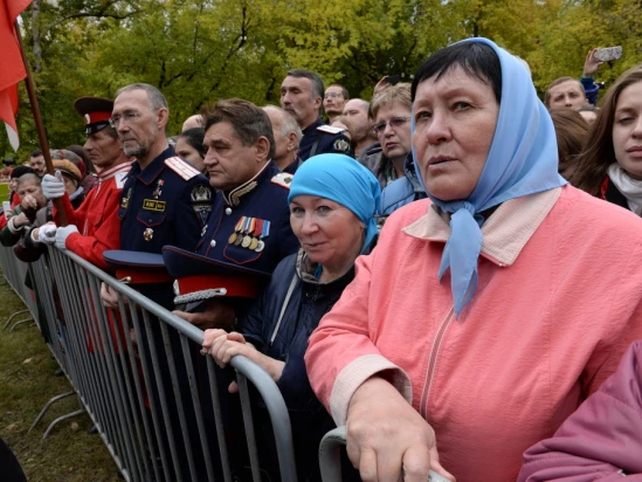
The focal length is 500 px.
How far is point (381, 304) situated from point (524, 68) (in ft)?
2.41

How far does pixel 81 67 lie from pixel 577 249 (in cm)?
1488

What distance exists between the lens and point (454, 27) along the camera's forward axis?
54.1 feet

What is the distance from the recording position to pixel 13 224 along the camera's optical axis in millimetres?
4827

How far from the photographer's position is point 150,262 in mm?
2652

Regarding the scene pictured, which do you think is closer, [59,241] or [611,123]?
[611,123]

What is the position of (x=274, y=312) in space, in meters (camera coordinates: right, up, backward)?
(-0.20, -0.30, -2.12)

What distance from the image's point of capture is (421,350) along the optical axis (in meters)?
1.21

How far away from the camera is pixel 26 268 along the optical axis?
6.51 m

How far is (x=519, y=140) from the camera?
4.16 feet

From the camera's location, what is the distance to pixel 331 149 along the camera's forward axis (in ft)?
16.2

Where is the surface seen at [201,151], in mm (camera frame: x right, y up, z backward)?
(-1046, 784, -4394)

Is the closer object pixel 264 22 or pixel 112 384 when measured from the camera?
pixel 112 384

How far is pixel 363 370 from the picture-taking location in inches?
45.4

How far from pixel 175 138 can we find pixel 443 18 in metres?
13.8

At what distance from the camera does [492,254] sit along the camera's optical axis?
3.86ft

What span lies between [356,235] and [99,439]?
10.3 ft

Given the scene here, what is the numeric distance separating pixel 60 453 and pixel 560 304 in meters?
4.06

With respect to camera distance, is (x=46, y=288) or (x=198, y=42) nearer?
(x=46, y=288)

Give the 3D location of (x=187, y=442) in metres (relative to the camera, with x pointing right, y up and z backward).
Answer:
(-0.54, -0.82, -2.04)

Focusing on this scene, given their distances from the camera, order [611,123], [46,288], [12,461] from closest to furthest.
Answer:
1. [12,461]
2. [611,123]
3. [46,288]

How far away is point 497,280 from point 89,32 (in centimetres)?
1690

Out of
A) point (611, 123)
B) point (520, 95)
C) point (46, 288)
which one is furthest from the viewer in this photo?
point (46, 288)
